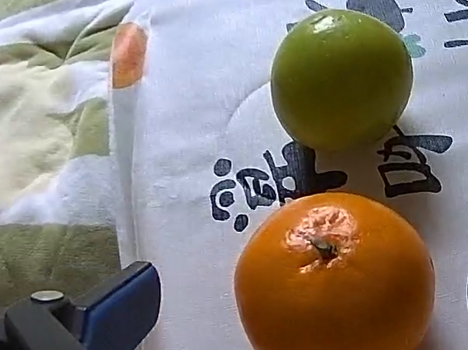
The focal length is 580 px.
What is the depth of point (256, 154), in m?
0.242
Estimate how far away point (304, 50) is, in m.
0.209
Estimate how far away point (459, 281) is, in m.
0.195
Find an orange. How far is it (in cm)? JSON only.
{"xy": [334, 285], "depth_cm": 15.3}
